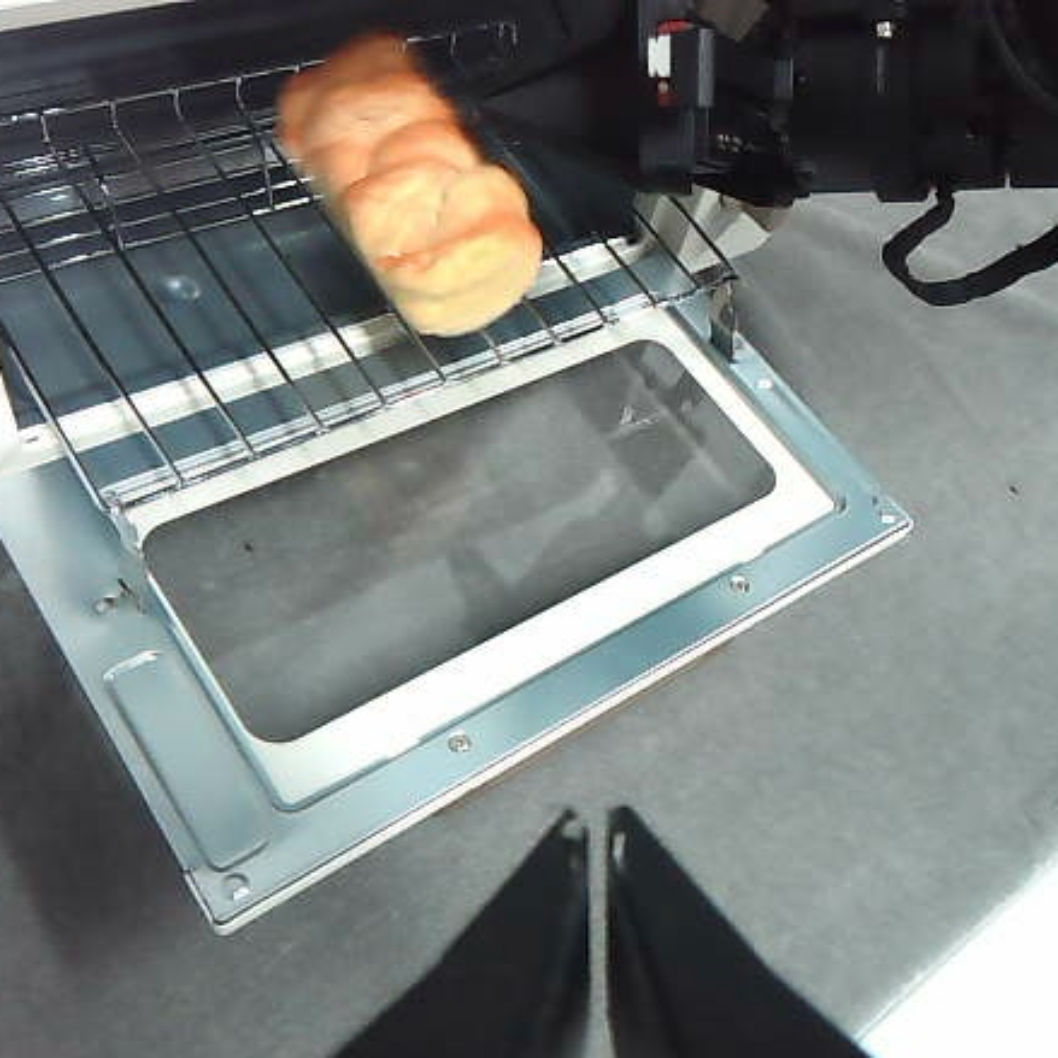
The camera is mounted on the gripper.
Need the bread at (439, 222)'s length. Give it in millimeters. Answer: 99 mm.
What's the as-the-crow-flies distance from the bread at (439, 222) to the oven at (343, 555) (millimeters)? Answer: 127 mm.
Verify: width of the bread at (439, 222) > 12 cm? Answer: No.
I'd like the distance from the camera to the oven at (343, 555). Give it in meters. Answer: 0.41 m.
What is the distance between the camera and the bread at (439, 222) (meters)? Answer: 0.36 m.
